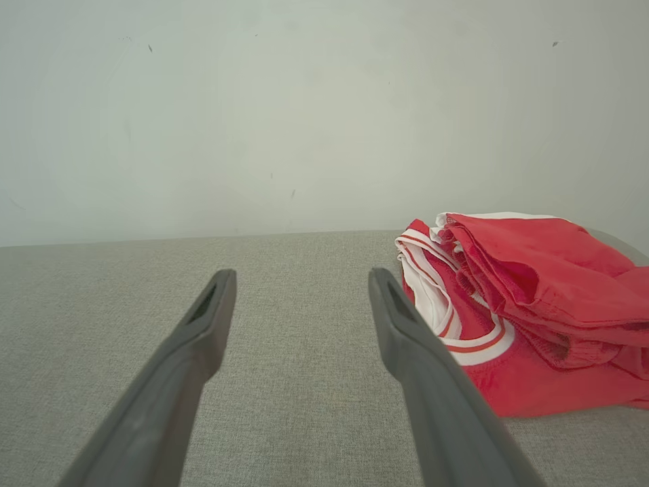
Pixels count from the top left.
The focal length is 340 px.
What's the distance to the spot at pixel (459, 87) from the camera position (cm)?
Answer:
46.6 cm.
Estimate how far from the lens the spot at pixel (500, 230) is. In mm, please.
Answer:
278 mm.
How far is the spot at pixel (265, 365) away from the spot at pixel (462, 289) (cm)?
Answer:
17.3 cm.
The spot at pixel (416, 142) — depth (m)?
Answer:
0.509 m.
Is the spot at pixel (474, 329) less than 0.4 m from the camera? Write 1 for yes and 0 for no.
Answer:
1
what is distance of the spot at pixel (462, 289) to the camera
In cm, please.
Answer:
28.4 cm.
